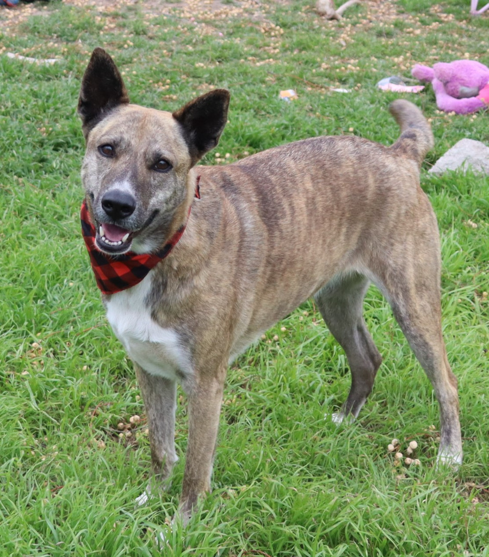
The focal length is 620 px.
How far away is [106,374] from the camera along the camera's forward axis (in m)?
3.90

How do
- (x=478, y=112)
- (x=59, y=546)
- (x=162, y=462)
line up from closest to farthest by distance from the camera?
1. (x=59, y=546)
2. (x=162, y=462)
3. (x=478, y=112)

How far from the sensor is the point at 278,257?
3283 millimetres

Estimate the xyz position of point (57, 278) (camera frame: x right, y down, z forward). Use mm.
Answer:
(-1389, 2, 4566)

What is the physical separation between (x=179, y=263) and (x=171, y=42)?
751cm

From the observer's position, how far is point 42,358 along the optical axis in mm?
3885

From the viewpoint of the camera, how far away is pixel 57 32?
9180 mm

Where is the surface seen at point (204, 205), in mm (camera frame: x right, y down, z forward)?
(-194, -354, 3004)

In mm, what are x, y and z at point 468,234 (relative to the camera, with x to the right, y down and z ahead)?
(1897, -376, 5223)

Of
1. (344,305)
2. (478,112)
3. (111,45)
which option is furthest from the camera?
(111,45)

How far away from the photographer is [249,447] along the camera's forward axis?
11.3ft

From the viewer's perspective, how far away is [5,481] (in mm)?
3066

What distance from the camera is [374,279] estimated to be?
358 centimetres

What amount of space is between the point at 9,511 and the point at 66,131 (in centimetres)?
428

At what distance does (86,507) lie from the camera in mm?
2756

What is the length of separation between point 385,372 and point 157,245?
2106 mm

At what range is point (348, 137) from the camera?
3727 millimetres

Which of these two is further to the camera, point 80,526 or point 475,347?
point 475,347

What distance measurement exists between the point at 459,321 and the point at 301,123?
314 centimetres

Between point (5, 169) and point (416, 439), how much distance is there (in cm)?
432

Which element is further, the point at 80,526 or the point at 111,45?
the point at 111,45

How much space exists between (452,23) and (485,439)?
1013 cm

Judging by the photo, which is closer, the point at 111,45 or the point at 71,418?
the point at 71,418
